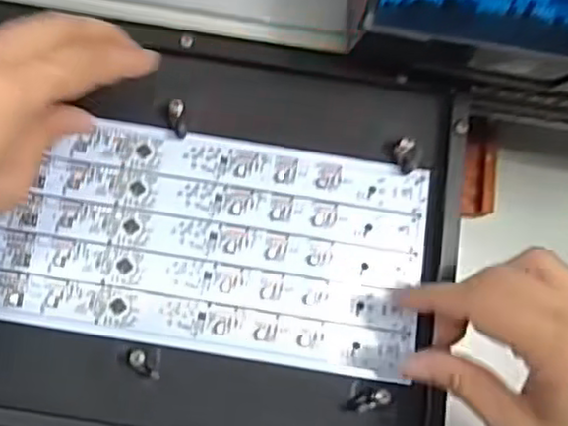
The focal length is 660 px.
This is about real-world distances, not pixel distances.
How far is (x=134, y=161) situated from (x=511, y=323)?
204mm

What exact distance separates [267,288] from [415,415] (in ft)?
0.334

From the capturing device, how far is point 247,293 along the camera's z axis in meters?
0.366

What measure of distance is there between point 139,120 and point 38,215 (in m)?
0.081

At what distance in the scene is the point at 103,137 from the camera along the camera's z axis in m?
0.365

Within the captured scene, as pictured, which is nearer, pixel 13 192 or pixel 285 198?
pixel 13 192

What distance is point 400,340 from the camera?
0.381 meters

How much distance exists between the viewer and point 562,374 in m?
0.289

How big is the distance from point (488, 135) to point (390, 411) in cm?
22.9

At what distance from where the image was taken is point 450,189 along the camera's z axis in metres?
0.393

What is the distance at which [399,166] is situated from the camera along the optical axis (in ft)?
1.296

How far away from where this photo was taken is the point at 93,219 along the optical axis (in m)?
0.355

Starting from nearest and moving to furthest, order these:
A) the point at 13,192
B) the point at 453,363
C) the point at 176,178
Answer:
1. the point at 13,192
2. the point at 453,363
3. the point at 176,178

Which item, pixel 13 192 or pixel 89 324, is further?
pixel 89 324

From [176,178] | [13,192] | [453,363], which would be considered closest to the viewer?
[13,192]

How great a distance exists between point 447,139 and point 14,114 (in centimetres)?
24.7

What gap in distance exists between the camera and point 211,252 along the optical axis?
0.366 meters

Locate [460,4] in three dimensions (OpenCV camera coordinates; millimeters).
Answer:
(91, -112, 379)

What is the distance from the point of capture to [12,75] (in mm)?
248

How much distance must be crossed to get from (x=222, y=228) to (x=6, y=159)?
0.140 m

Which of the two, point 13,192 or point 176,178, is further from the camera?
point 176,178

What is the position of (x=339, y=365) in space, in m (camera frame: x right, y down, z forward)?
(0.028, 0.083, 0.370)

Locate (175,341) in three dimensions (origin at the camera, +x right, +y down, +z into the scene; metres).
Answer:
(-0.059, 0.071, 0.355)
